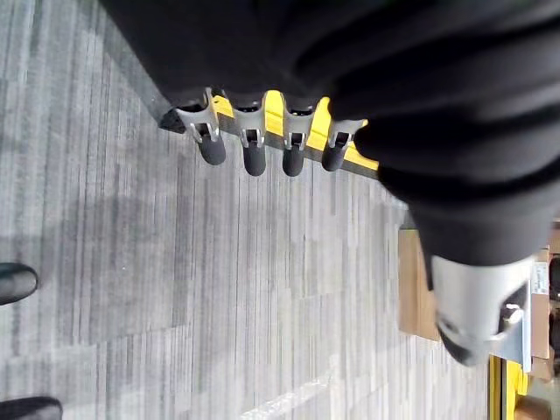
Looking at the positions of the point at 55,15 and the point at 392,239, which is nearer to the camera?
the point at 55,15

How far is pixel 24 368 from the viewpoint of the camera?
17.27 inches

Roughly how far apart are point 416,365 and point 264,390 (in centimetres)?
103.5

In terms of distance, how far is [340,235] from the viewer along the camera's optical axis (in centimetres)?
103.2

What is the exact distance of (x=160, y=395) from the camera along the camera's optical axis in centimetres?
57.7

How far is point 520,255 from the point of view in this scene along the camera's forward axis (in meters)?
0.063

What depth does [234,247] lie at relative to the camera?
71.2 centimetres

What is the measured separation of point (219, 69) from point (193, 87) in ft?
0.057

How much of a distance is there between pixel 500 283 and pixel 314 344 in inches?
35.98

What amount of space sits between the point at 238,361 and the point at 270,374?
0.416 feet

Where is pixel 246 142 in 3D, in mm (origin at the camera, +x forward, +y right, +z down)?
(157, -23, -48)

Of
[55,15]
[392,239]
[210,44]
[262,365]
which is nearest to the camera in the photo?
[210,44]

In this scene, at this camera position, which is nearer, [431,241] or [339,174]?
[431,241]

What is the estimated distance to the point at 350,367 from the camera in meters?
1.035

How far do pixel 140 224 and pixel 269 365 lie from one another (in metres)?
0.514

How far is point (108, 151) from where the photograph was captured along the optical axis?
0.533m

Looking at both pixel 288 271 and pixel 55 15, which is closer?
pixel 55 15

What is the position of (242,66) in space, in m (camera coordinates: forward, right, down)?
(0.071, -0.011, -0.041)

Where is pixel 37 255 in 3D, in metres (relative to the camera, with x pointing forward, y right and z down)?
(0.459, -0.416, 0.051)

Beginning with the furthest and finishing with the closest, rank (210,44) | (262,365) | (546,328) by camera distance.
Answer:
(546,328) → (262,365) → (210,44)

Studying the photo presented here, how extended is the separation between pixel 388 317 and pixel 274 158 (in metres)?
0.909

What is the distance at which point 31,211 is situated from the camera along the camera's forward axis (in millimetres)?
459

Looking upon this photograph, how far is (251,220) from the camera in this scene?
0.751 metres
